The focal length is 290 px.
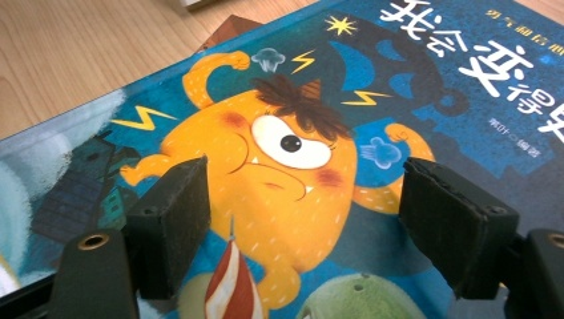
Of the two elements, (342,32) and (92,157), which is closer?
(92,157)

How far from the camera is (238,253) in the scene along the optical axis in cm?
9.8

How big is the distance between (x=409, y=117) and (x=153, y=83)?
0.12 meters

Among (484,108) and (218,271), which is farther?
(484,108)

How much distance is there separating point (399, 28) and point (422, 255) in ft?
0.40

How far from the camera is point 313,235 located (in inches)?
3.97

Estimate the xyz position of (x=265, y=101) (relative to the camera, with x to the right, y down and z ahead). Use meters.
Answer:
(-0.007, -0.026, 0.131)

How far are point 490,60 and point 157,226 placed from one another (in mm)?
168

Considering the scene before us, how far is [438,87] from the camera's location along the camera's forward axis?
135 mm

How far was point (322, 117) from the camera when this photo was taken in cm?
12.7

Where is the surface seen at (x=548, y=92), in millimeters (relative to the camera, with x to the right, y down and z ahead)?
(124, -31, 134)

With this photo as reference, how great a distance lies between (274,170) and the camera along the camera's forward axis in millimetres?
113

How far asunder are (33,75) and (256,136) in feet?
0.53

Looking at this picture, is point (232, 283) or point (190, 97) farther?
point (190, 97)

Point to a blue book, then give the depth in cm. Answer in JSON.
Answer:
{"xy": [432, 87], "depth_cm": 13.5}

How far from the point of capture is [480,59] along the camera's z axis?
14.5 cm

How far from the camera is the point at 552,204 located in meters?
0.11

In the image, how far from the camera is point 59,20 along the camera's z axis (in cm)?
20.8
